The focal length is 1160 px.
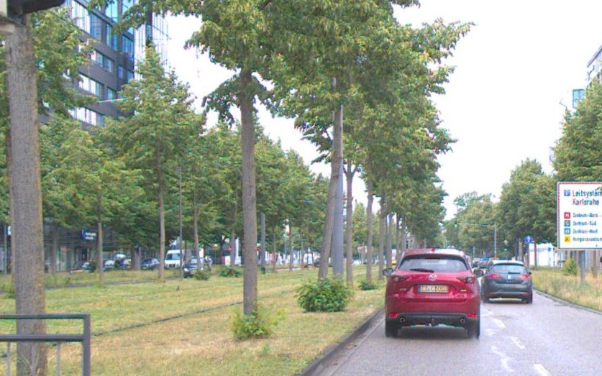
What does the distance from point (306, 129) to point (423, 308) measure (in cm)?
1846

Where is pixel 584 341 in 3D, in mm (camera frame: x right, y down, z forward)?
(5212, 2684, 20915)

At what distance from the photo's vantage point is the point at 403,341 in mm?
20857

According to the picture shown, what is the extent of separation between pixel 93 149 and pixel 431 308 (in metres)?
30.5

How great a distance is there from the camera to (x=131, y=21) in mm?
16376

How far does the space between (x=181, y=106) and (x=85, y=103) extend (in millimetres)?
18866

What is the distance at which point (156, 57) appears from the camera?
196 ft

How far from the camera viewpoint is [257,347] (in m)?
16.3

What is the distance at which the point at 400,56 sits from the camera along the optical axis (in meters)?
27.2

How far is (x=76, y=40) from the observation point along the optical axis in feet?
129

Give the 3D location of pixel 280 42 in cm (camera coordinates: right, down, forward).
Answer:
(-27, -204, 1739)

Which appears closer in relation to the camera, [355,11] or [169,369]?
[169,369]

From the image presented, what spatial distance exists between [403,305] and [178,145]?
42.1 m

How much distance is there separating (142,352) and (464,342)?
633 centimetres

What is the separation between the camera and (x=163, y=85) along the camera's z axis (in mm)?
59461

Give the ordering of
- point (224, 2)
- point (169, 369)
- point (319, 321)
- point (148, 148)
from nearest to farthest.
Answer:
point (169, 369) < point (224, 2) < point (319, 321) < point (148, 148)

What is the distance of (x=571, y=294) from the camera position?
41646mm

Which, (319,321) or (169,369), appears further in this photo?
(319,321)

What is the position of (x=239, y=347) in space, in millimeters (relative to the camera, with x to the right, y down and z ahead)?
(-857, 2144, 16541)

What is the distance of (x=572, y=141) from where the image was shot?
5772 cm

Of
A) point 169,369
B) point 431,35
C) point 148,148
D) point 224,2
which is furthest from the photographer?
point 148,148

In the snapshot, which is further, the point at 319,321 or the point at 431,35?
the point at 431,35

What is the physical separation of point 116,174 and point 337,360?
34.3 m
